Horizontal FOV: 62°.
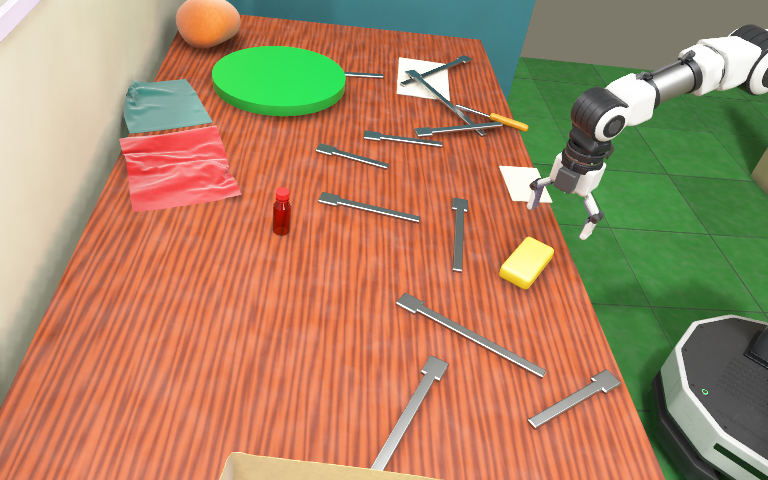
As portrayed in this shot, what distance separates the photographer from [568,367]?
1.013 m

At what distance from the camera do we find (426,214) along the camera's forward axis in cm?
127.2

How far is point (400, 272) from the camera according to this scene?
3.712 ft

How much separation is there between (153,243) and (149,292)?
12.0 cm

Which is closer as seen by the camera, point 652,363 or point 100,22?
point 100,22

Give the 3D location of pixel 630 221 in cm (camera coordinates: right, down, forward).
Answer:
(105.1, -7.9, 270.2)

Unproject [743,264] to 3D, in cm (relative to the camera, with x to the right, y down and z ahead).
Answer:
(146.0, 10.0, 257.4)

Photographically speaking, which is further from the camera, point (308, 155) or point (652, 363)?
point (652, 363)

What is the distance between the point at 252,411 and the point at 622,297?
1.792m

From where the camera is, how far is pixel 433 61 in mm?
1832

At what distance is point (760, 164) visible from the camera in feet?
10.092

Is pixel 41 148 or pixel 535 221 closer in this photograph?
pixel 41 148

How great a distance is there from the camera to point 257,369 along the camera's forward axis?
3.056 ft

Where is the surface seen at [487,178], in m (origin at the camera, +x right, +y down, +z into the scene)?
(0.229, -0.136, 1.401)

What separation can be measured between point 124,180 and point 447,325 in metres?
0.685

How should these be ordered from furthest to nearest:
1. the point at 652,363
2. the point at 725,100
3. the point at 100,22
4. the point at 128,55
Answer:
the point at 725,100 → the point at 652,363 → the point at 128,55 → the point at 100,22

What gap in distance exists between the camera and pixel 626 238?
260.5 cm

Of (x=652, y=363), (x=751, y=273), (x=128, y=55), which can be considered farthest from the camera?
(x=751, y=273)

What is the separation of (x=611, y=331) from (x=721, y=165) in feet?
4.975

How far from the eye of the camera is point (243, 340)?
96.9 cm

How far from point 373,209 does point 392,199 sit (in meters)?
0.065

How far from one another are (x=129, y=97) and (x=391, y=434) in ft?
3.363

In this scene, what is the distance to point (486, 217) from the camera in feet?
4.233
